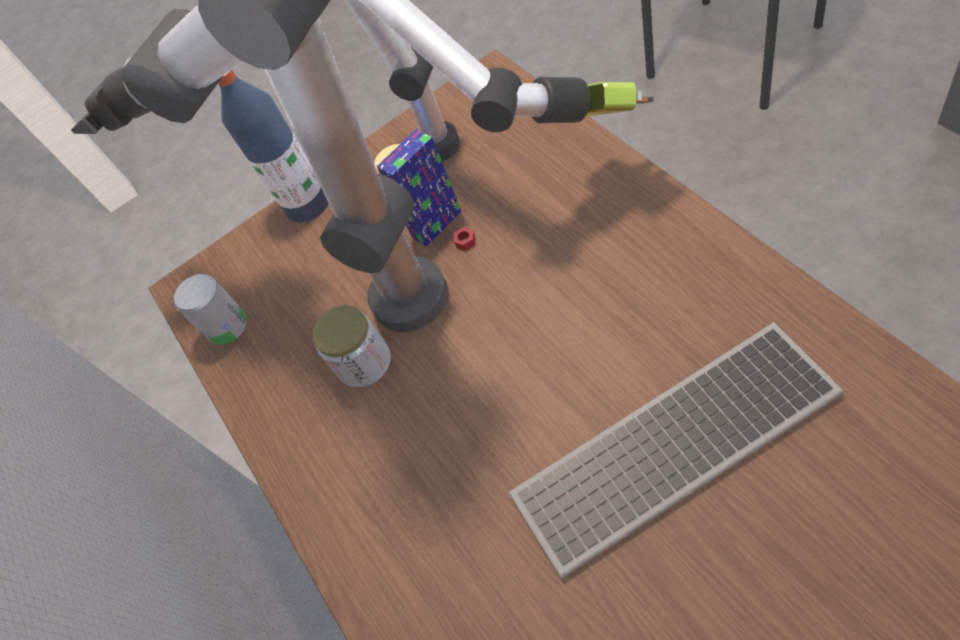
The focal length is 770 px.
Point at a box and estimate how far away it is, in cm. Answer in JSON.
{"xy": [422, 185], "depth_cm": 121.1}
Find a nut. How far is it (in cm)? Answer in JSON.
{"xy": [462, 235], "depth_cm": 128.2}
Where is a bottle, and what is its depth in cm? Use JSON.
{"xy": [271, 148], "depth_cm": 124.9}
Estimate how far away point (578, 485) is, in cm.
100.2
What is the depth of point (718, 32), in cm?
251.8
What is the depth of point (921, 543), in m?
0.885
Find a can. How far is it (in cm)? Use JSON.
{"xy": [210, 309], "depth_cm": 121.1}
